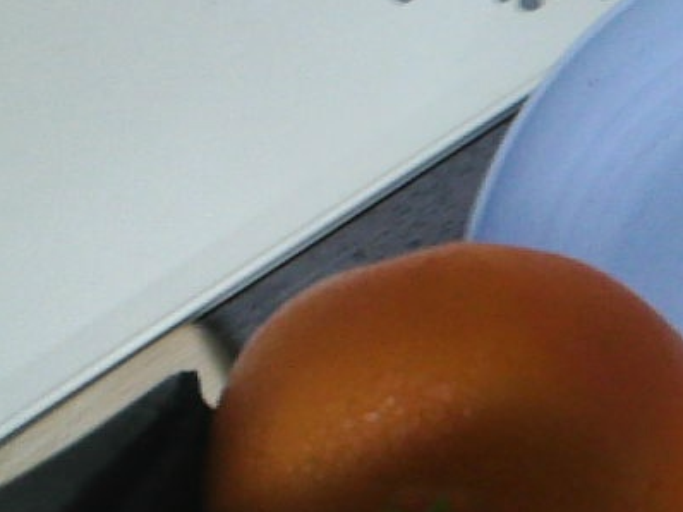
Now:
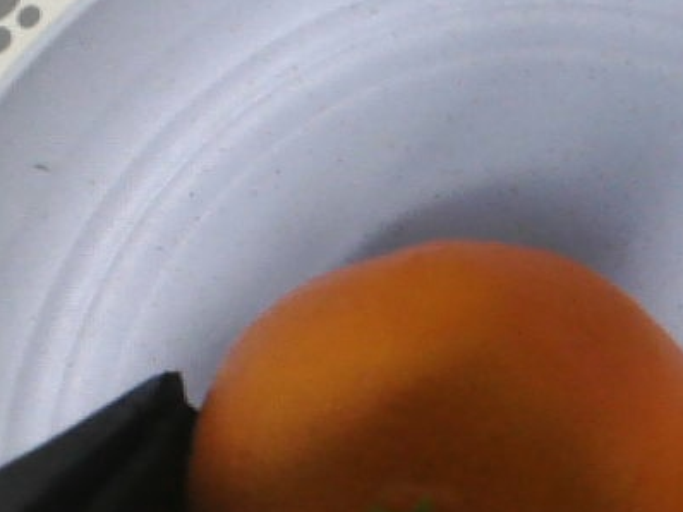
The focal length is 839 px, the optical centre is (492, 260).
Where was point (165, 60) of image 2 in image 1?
[678, 30]
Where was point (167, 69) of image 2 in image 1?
[677, 36]
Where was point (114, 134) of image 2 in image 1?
[635, 73]
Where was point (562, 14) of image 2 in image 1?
out of view
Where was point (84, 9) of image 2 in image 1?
out of view
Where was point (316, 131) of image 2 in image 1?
out of view
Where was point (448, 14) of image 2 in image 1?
out of view
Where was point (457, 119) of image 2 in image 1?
out of view
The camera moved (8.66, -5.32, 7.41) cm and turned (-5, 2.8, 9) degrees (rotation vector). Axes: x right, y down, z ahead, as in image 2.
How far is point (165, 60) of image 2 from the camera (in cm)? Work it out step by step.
Match in image 1: (678, 30)
Lens distortion: small
Corrected for the turn = (678, 30) rotated by (5, -2.8, -9) degrees = (596, -72)
Disparity in x = 596 − 165 = 431 px
Pixels from centre = 596 − 492 = 104 px
Depth = (focal length × move right − pixels from centre × move ahead) ÷ disparity = (839 × 8.66 − 104 × 7.41) ÷ 431 = (7265.74 − 770.64) ÷ 431 = 6495.1 ÷ 431 = 15.1 cm
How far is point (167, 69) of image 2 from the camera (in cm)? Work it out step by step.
Match in image 1: (677, 36)
Lens distortion: small
Corrected for the turn = (677, 36) rotated by (5, -2.8, -9) degrees = (596, -66)
Disparity in x = 596 − 167 = 429 px
Pixels from centre = 596 − 492 = 104 px
Depth = (focal length × move right − pixels from centre × move ahead) ÷ disparity = (839 × 8.66 − 104 × 7.41) ÷ 429 = (7265.74 − 770.64) ÷ 429 = 6495.1 ÷ 429 = 15.1 cm
